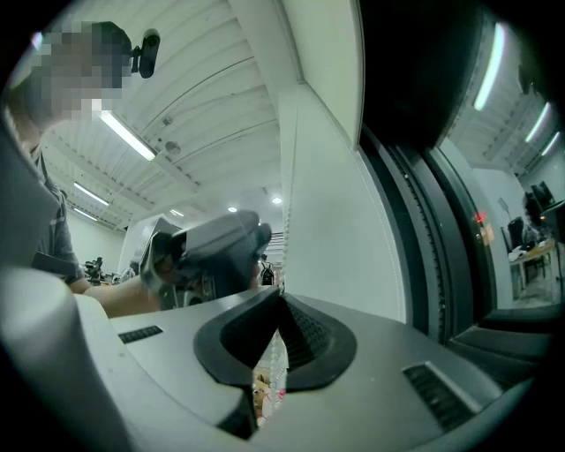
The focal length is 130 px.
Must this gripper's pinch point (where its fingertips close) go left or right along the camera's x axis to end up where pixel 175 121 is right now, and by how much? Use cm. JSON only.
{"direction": "left", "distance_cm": 119.3}

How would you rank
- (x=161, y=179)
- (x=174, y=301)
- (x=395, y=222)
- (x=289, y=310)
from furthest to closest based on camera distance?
(x=161, y=179), (x=395, y=222), (x=174, y=301), (x=289, y=310)

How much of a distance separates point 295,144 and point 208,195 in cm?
221.3

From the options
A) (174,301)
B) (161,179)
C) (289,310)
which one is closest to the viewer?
(289,310)

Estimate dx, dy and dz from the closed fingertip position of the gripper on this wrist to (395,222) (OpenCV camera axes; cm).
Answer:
(24.4, -5.7, 11.4)

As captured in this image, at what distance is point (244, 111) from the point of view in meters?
1.140

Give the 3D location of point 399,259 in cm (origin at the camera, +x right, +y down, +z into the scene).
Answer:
(23.6, 6.8, 20.3)

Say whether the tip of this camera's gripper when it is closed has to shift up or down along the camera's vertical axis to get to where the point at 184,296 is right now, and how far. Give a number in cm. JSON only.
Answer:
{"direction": "down", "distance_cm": 3.1}

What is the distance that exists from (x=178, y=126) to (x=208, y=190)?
1.120 meters

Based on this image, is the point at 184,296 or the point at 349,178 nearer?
the point at 184,296

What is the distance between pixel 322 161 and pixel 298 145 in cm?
11.8

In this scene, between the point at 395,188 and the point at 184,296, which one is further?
the point at 395,188

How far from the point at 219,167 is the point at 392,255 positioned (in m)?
2.223

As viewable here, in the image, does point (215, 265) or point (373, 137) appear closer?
point (215, 265)

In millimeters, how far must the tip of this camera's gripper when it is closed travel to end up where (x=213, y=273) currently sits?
87

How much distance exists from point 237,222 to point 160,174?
280.9 centimetres

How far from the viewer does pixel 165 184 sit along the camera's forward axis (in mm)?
2095

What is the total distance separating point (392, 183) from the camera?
241 millimetres

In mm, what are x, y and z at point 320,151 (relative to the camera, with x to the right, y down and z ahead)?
(126, -225, 367)

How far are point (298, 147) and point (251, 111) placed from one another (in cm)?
126.4

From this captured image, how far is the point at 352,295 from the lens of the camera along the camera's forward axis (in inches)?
8.17

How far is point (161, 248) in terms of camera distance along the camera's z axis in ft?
0.438

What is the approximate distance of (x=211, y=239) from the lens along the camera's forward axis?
0.424ft

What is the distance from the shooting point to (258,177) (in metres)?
1.929

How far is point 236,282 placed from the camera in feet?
0.522

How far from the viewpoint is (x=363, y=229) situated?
0.250m

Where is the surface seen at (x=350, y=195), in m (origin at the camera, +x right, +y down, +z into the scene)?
(0.168, -0.070, 0.288)
